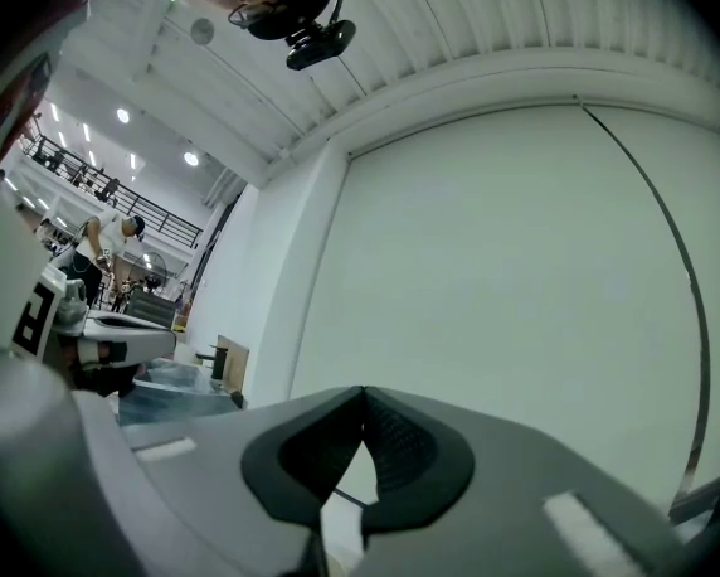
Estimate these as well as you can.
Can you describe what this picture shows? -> A wide-angle view past a gripper's dark fingertips shows a large pale wall, with a person in a white top and dark cap standing among equipment on the left, below a railed upper level.
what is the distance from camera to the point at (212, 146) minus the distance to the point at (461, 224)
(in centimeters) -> 70.4 centimeters
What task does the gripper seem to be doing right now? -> No clear task is under way, as the gripper's jaws are holding nothing visible and face a blank pale wall.
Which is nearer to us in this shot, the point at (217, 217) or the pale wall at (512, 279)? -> the pale wall at (512, 279)
